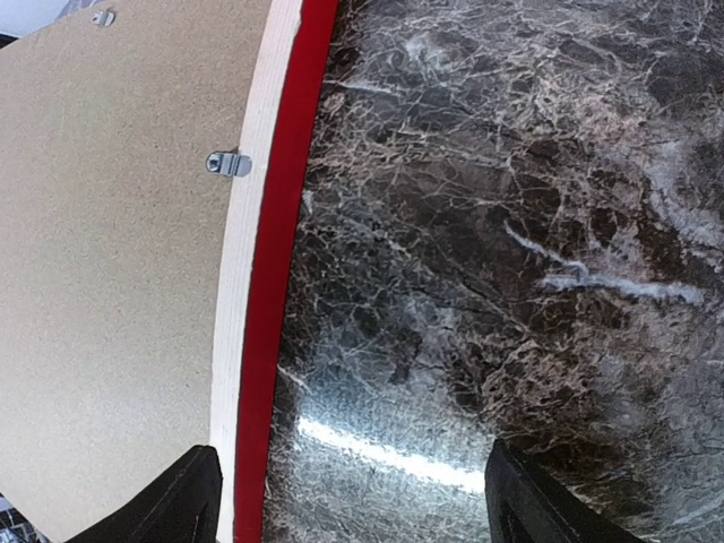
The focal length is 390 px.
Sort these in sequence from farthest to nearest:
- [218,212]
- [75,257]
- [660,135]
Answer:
1. [75,257]
2. [218,212]
3. [660,135]

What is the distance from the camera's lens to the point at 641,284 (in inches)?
3.24

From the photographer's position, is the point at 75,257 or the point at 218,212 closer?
the point at 218,212

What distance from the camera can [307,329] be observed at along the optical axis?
0.455 feet

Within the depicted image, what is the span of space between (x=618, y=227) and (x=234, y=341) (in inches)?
4.93

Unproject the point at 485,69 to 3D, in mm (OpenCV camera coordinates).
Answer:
(41, -62, 102)

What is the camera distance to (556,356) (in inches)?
3.74

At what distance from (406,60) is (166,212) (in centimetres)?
11.5

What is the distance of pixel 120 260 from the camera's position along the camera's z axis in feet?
0.545

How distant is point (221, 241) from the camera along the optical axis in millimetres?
142

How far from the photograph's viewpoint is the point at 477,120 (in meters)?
0.105

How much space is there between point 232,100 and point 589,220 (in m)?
0.135

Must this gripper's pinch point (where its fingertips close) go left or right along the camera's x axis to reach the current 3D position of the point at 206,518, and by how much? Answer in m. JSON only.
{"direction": "left", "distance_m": 0.039}

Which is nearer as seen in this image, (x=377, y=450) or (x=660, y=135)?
(x=660, y=135)

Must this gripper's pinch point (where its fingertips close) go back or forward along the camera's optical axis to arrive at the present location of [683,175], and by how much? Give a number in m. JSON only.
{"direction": "back", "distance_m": 0.019}

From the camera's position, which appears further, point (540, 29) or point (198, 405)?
point (198, 405)

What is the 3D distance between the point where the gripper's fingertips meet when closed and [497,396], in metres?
0.046

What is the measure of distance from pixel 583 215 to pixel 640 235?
0.017 meters

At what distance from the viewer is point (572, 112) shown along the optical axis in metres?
0.090

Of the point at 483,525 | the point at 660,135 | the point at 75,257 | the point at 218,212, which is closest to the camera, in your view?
the point at 660,135

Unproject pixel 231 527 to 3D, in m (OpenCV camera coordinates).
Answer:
(-0.054, 0.113, 0.141)

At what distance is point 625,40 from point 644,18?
0.037 ft

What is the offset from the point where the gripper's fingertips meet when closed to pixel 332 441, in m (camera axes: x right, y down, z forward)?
(-0.008, 0.011, 0.041)

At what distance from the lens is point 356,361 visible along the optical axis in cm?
12.8

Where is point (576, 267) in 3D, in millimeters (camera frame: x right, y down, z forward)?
(60, -1, 92)

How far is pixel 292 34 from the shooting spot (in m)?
0.115

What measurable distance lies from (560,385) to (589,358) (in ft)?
0.037
